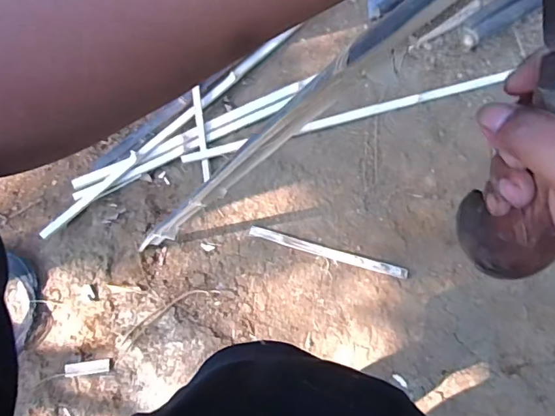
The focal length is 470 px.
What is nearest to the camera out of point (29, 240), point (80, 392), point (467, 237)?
point (467, 237)

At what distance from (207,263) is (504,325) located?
907mm

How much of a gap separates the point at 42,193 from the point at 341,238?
3.215 feet

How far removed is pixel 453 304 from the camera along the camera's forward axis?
138.5cm

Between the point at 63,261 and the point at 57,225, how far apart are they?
4.50 inches

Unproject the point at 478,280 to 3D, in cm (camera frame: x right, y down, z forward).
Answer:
(61.2, 22.1, 141.3)

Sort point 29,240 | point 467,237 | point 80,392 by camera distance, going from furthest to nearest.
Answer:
point 29,240 → point 80,392 → point 467,237

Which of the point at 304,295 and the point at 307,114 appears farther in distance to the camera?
the point at 307,114

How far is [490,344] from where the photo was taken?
4.444ft

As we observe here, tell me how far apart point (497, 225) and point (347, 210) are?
120.5cm

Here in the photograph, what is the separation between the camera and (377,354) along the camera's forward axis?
1.346 metres

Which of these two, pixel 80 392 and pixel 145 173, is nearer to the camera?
pixel 80 392

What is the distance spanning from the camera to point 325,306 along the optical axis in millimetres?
1395

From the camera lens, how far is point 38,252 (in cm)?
145.7

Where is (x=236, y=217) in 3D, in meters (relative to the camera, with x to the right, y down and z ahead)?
(-0.133, 0.030, 1.490)

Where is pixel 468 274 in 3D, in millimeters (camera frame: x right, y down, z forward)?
(579, 203, 1409)

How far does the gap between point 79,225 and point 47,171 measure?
0.740 feet

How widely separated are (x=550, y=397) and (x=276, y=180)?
101.8 centimetres

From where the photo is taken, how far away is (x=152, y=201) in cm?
152.1

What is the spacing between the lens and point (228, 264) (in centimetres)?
144.7

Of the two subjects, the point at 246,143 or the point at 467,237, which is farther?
the point at 246,143

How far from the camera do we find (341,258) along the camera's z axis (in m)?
1.421

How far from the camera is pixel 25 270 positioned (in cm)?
144.4
